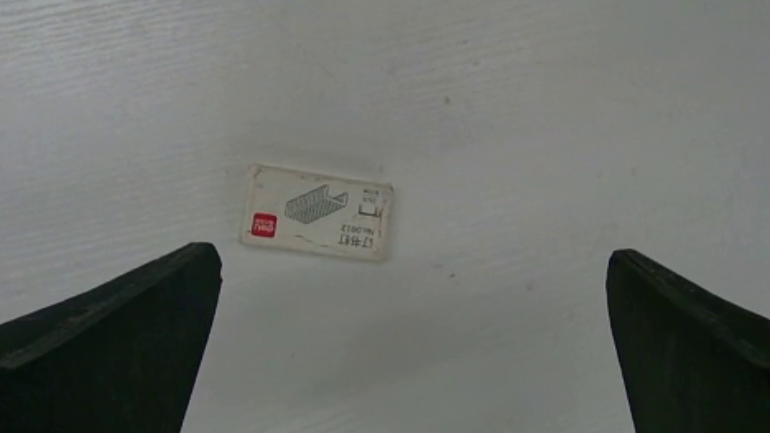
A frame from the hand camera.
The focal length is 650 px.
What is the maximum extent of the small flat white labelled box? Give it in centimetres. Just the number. 5.2
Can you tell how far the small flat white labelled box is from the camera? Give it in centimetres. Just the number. 24.0
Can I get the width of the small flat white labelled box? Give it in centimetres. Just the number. 2.9
